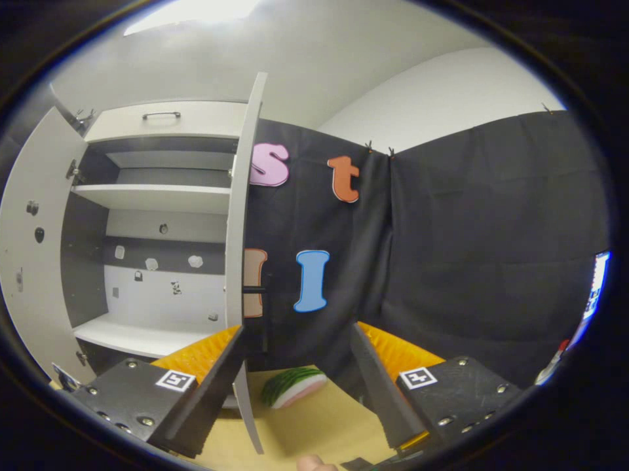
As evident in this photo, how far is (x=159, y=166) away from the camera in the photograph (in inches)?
21.05

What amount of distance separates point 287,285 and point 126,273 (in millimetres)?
617

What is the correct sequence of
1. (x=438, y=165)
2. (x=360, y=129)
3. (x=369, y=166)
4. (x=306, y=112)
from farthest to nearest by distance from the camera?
(x=306, y=112)
(x=360, y=129)
(x=369, y=166)
(x=438, y=165)

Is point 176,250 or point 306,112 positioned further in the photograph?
point 306,112

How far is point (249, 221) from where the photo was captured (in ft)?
2.47

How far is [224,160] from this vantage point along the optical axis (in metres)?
0.56

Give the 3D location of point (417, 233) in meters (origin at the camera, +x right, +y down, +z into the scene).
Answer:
(0.464, -0.014, 0.872)

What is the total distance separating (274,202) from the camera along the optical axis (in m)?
0.81

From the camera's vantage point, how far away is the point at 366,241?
0.93m

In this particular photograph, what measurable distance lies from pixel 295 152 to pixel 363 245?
1.898 ft

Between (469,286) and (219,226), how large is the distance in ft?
3.08

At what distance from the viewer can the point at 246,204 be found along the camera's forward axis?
0.652 ft

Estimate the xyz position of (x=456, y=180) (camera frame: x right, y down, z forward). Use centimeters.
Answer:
(63.5, -27.9, 75.2)

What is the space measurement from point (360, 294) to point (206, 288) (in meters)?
0.64

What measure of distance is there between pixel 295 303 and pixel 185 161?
72.2 cm

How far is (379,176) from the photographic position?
107.0 cm

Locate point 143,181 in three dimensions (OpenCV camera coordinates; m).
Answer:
(-0.592, -0.222, 0.531)

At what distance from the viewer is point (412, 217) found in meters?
0.91

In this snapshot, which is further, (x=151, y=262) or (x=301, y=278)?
(x=301, y=278)

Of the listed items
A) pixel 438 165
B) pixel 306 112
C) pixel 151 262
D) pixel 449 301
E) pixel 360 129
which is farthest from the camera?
pixel 306 112

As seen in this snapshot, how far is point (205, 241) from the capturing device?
0.64m

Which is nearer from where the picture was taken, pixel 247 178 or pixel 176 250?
pixel 247 178

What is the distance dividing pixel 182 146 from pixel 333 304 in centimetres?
87.0
